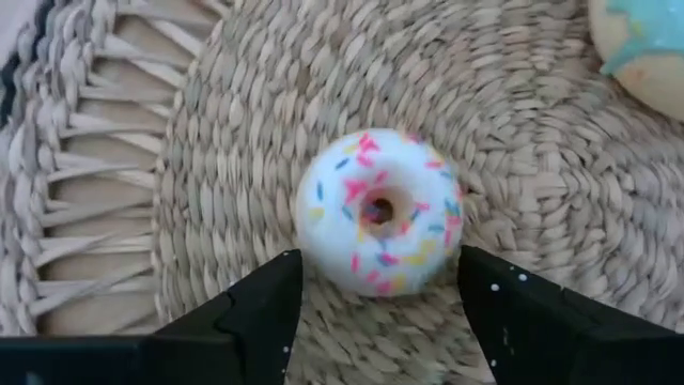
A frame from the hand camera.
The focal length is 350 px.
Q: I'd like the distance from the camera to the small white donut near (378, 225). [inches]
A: Roughly 3.7 in.
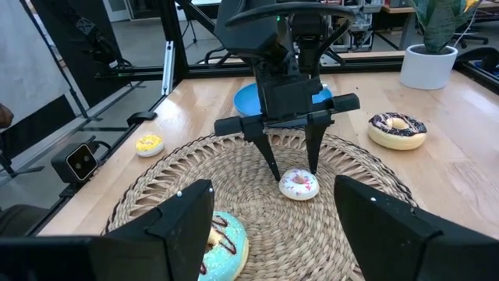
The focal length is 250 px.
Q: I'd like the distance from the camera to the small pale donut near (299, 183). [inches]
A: Roughly 11.9 in.
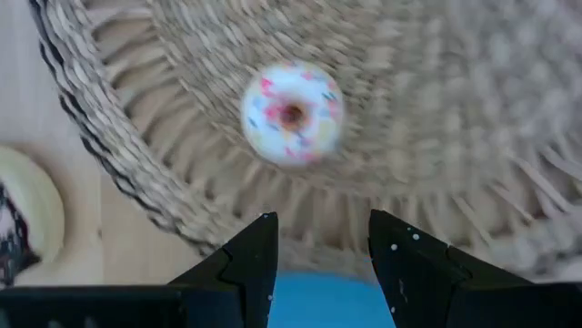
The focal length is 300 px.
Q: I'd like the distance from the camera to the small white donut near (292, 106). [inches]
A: Roughly 5.1 in.
